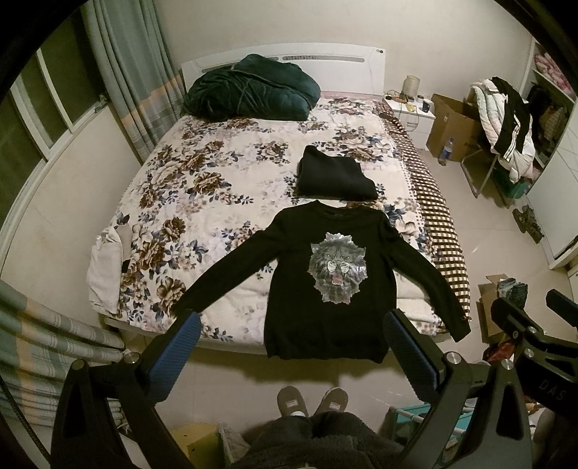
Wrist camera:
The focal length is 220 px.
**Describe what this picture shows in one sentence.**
A bedroom is seen from above, with a black long-sleeved top spread flat on a flower-patterned bed, a folded black item and a dark green heap farther back, and black gripper parts in the foreground.

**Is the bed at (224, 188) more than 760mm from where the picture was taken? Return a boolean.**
true

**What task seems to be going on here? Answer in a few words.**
Folding clothes

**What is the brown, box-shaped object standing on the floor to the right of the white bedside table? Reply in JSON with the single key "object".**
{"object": "cardboard box"}

